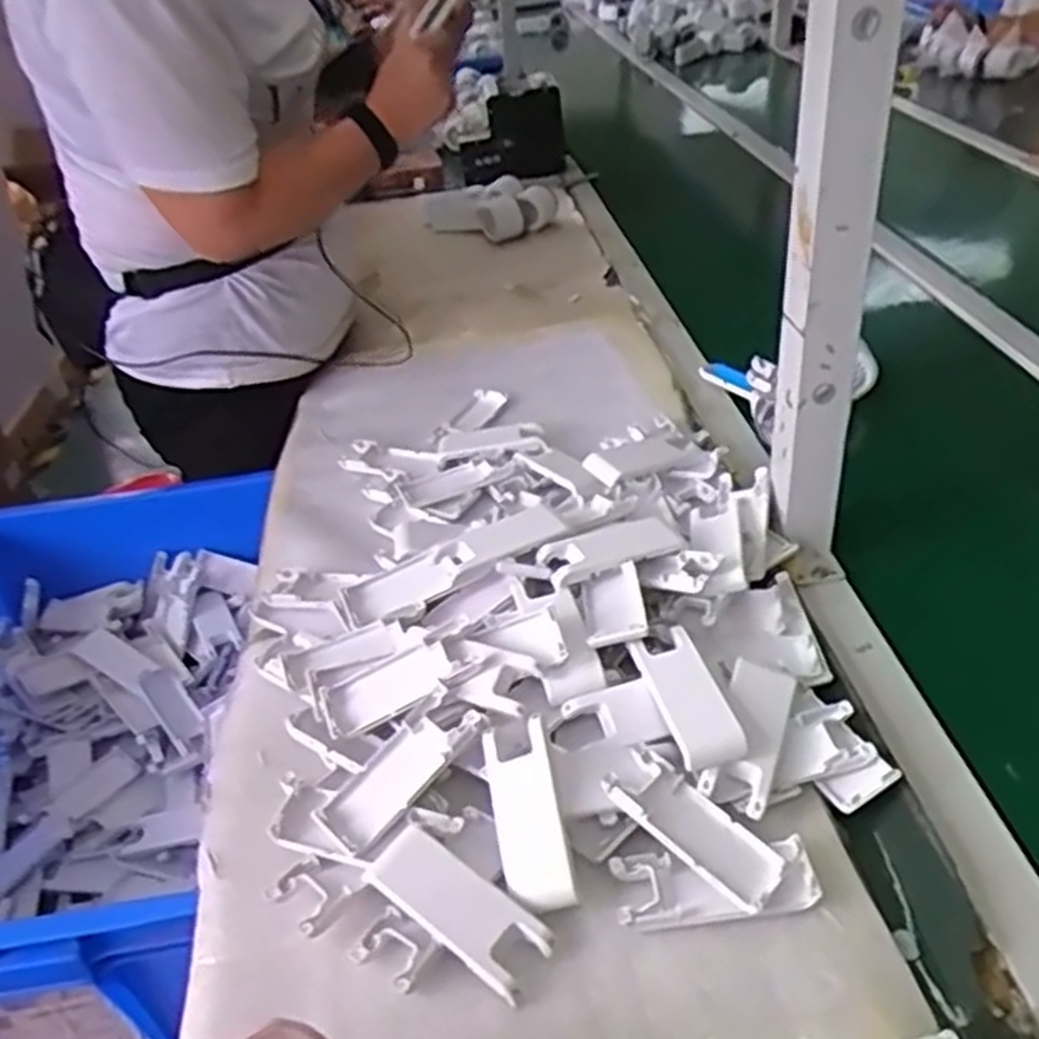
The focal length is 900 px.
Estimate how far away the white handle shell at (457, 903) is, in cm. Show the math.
Opposite edges: (402, 829), (550, 955)
Actual span ≈ 10.2 cm
Span in pixels = √((550 - 402)² + (955 - 829)²) = 194 px
Distance from the camera = focal length · actual span / span in pixels = 900 · 10.2 / 194 = 47.3 cm
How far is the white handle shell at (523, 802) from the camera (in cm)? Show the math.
Opposite edges: (528, 717), (565, 907)
Actual span ≈ 10.9 cm
Span in pixels = √((565 - 528)² + (907 - 717)²) = 194 px
Distance from the camera = focal length · actual span / span in pixels = 900 · 10.9 / 194 = 50.6 cm
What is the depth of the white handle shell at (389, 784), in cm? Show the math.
Opposite edges: (473, 710), (339, 848)
Actual span ≈ 11.4 cm
Span in pixels = √((473 - 339)² + (848 - 710)²) = 192 px
Distance from the camera = focal length · actual span / span in pixels = 900 · 11.4 / 192 = 53.4 cm
